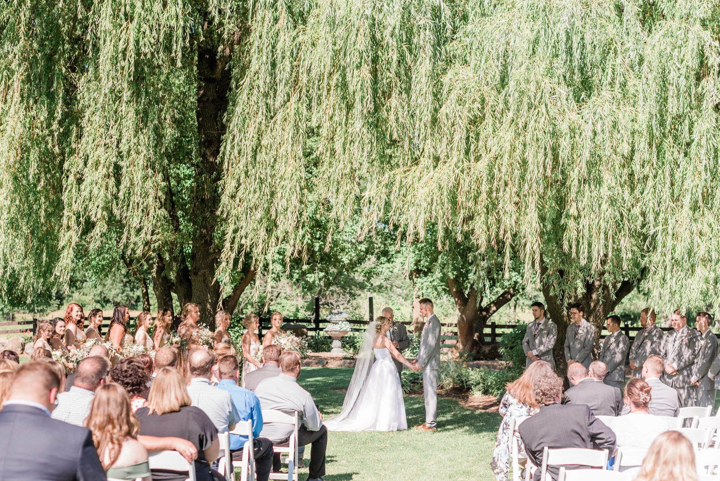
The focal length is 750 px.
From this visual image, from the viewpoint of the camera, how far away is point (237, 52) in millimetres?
10524

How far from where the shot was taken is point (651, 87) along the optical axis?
797 cm

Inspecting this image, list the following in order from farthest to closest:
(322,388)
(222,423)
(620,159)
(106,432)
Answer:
(322,388), (620,159), (222,423), (106,432)

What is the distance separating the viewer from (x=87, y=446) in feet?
11.3

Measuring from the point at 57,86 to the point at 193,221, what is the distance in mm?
2849

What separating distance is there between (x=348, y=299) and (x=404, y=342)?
25830 millimetres

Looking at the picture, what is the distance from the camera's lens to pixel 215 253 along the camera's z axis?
11.9m

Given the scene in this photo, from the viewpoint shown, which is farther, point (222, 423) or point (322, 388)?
point (322, 388)

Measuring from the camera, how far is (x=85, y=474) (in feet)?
11.2

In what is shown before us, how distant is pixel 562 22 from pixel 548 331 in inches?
211

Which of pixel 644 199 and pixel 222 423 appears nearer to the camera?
pixel 222 423

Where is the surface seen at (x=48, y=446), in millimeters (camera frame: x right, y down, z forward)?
(-1368, 902, 3359)

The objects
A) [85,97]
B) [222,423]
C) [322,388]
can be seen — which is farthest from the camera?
[322,388]

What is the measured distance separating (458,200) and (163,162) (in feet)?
13.6

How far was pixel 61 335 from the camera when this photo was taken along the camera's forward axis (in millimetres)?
10428

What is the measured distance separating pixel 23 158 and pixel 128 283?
3286cm

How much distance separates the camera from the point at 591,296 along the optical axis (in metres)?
12.6

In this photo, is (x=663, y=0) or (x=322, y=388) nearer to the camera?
(x=663, y=0)

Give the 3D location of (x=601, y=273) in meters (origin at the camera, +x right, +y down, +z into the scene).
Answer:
(3.51, 0.48, 10.90)

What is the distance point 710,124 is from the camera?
26.1 ft

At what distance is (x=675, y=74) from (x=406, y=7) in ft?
10.3

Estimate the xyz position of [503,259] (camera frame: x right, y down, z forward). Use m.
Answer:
(1.88, 0.25, 9.82)

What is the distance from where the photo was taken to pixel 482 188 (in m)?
8.19
